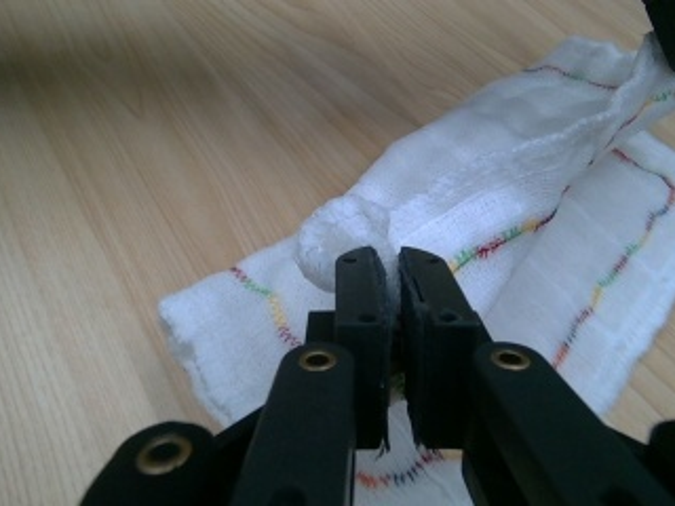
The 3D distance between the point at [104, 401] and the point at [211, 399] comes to 4 cm.
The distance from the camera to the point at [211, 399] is 16 cm.
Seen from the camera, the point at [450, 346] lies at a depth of 7 cm.
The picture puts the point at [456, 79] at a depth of 28 cm.
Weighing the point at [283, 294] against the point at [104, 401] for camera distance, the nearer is the point at [104, 401].
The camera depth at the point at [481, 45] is 30 cm.
